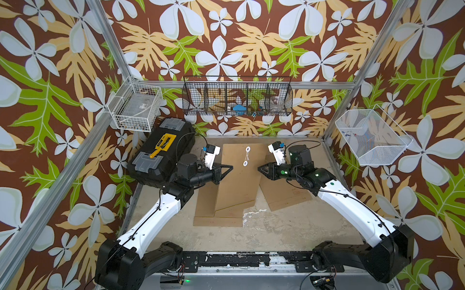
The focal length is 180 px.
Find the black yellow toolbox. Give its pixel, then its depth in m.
(150, 165), 0.857 m
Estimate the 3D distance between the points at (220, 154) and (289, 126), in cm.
69.3
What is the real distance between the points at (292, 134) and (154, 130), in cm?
91.4
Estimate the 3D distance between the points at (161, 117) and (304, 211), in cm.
100.6
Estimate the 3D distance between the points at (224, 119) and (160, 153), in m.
0.465
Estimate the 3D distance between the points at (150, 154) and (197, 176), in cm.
38.8
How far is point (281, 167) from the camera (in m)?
0.671
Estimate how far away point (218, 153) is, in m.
0.671
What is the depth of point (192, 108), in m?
1.105
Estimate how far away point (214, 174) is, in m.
0.650
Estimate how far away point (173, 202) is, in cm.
53.3
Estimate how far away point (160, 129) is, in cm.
102.6
